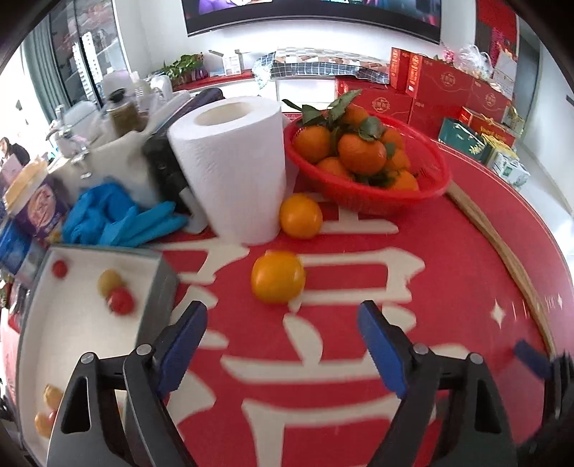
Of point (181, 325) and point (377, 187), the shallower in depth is point (181, 325).
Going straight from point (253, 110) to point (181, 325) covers 13 cm.
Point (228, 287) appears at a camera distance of 16 cm.
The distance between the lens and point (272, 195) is 16 cm.
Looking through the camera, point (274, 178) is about 15 cm away.
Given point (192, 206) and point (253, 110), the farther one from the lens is point (192, 206).
